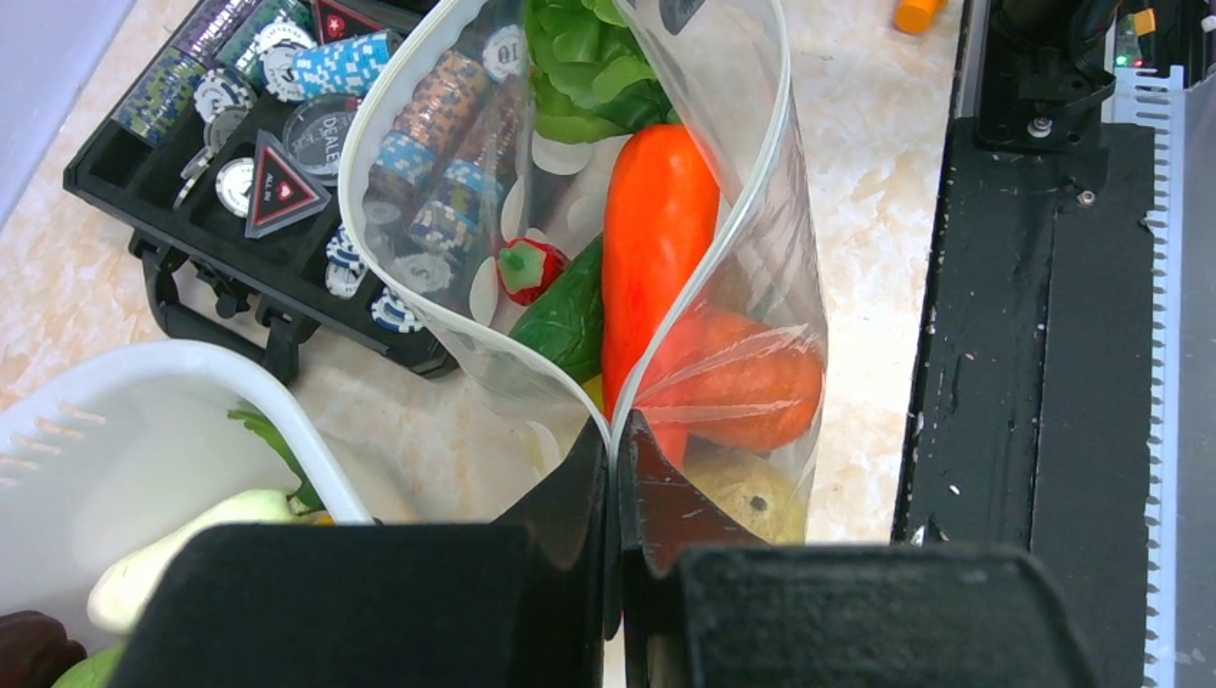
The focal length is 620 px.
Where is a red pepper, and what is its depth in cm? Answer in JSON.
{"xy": [534, 264], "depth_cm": 23.6}
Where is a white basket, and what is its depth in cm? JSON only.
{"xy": [128, 452], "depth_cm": 30.8}
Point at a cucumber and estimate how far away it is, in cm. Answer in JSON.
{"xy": [559, 328], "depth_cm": 21.9}
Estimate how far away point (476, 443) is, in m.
0.39
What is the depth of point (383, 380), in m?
0.41
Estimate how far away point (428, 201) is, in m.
0.19
